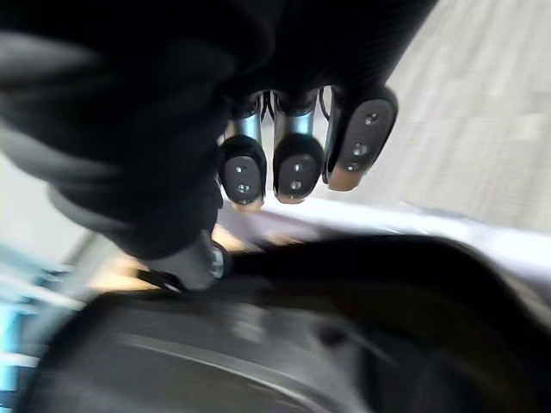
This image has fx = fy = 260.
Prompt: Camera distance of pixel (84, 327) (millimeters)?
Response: 238 millimeters.

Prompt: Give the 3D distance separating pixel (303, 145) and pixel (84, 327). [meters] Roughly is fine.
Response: 0.26 meters.

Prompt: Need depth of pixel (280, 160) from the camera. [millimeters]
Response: 95 millimeters.

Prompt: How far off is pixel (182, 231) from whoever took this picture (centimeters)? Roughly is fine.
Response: 9 centimeters.

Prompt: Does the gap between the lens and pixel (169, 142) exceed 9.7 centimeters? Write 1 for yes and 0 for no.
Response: 0

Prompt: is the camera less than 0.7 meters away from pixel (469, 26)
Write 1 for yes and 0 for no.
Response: 0

